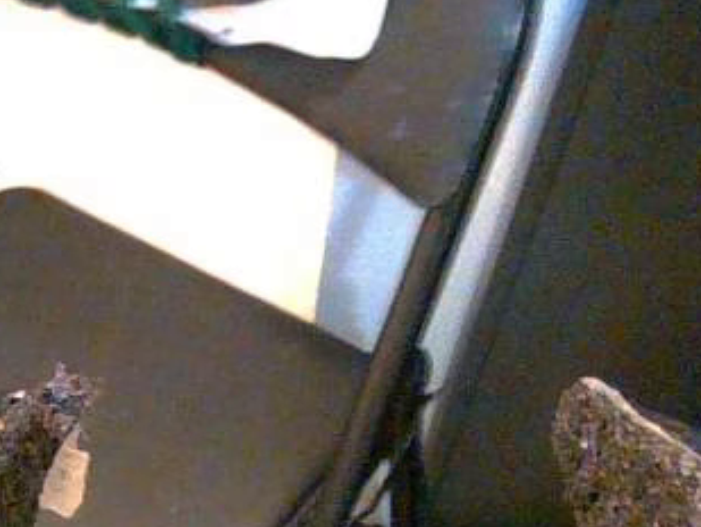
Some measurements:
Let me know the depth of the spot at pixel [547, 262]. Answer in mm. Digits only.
684
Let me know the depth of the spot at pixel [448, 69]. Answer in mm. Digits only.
462
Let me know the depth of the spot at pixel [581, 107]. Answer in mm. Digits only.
623
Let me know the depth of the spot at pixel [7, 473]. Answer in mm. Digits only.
88
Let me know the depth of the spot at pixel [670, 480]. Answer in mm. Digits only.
95
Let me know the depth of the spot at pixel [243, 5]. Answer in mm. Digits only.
470
